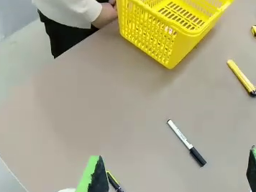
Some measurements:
depth at the spot at pixel x=79, y=56: 27.4 inches.
distance from the spot at pixel x=207, y=10 to the spot at pixel x=20, y=94: 25.0 inches.
depth offset the spot at pixel x=101, y=41 relative to the spot at pixel x=30, y=112: 5.3 inches.
measured distance the spot at pixel x=12, y=24 to the spot at pixel x=79, y=56: 62.2 inches.
farther object (the spot at pixel x=126, y=191 | the spot at pixel x=12, y=24): The spot at pixel x=12, y=24.
lens-to-spot at pixel x=207, y=10 distance: 31.9 inches.
the spot at pixel x=20, y=94 depth estimate: 24.3 inches.
point-to-point distance the spot at pixel x=126, y=191–the spot at pixel x=101, y=41: 16.4 inches.
